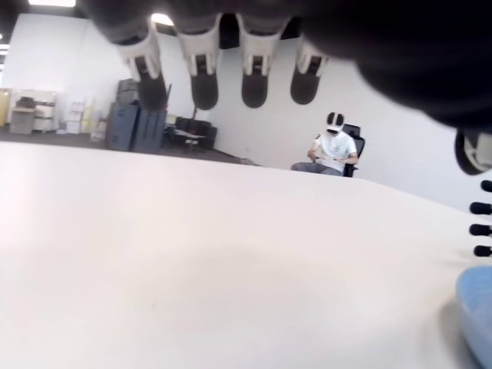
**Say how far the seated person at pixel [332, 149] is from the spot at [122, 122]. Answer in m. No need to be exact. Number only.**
3.1

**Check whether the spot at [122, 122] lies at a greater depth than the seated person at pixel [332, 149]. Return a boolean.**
True

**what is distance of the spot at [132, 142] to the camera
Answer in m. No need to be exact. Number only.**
4.6

